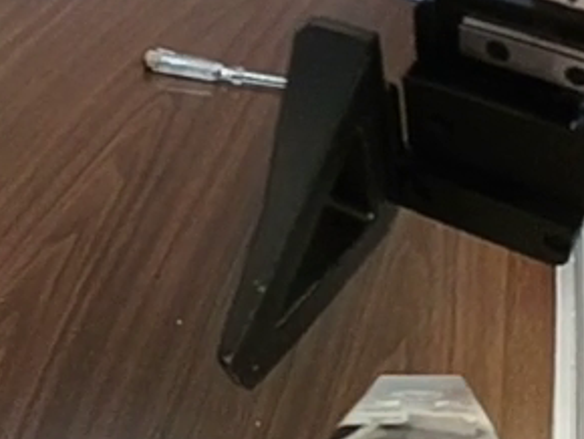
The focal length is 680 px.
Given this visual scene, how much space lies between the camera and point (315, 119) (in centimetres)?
14.1

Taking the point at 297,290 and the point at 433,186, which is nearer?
the point at 297,290

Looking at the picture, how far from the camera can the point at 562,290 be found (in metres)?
0.385

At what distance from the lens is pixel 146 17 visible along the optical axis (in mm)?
537

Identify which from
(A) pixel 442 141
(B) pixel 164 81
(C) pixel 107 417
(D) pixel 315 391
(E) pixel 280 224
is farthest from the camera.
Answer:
(B) pixel 164 81

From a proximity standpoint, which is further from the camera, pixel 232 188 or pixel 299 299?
pixel 232 188

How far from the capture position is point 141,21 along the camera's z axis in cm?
53.0

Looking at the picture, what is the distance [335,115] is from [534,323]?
27.0 cm

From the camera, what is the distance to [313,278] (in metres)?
0.158

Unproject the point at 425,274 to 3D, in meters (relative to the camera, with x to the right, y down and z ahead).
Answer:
(0.076, 0.032, 0.381)

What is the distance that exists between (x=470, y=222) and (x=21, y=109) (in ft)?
1.153

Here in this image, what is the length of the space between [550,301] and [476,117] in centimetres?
25.5

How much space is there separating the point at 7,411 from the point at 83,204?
0.135m

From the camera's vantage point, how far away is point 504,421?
318 millimetres

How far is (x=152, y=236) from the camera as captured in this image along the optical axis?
0.374 metres

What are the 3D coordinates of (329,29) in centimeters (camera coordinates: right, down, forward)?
(0.8, -4.2, 14.6)

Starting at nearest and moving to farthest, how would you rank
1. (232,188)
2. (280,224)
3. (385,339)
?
(280,224), (385,339), (232,188)

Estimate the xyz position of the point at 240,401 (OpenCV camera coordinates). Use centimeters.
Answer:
(-2.5, 8.5, 31.1)

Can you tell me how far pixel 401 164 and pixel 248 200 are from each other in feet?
0.762

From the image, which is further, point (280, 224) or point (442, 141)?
point (442, 141)

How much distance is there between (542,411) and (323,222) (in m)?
0.217

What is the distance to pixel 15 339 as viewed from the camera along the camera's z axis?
1.036ft

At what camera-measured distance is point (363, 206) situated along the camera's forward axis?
0.566 ft
